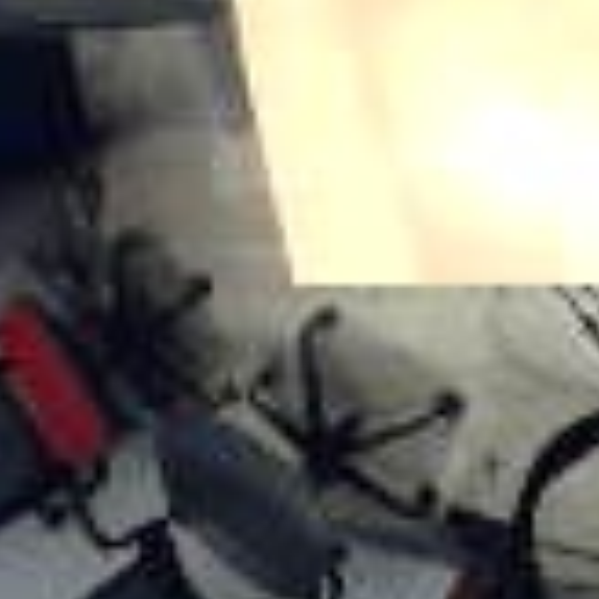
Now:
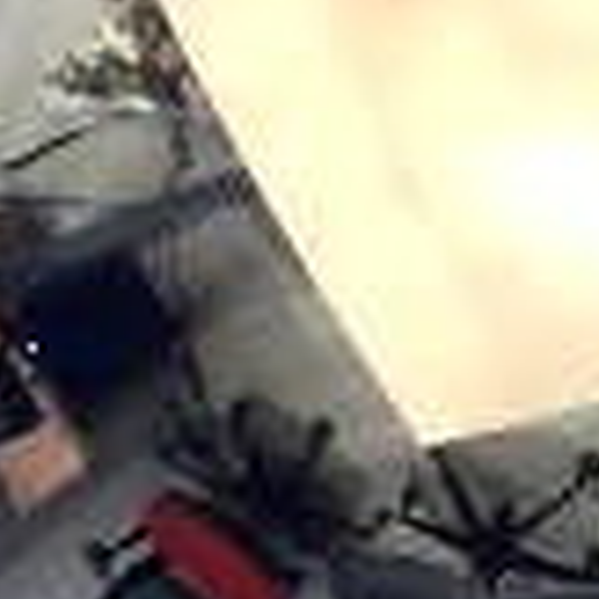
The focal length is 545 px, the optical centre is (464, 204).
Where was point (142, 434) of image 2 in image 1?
[23, 239]
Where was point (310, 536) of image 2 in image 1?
[154, 389]
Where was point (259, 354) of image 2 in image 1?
[164, 191]
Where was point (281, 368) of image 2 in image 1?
[180, 211]
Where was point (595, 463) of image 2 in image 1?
[452, 403]
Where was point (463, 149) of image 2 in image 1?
out of view
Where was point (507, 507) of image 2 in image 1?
[355, 418]
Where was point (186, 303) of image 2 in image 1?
[109, 117]
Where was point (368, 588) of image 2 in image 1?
[195, 454]
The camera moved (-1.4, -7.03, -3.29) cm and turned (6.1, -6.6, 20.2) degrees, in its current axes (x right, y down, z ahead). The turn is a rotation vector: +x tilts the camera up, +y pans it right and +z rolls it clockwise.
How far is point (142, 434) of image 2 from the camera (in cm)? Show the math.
In image 1: (23, 239)
Lens distortion: too large to triangulate
Estimated depth ~ 187.1 cm
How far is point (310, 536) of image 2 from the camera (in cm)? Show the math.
In image 1: (154, 389)
Lens distortion: too large to triangulate
Estimated depth ~ 177.6 cm
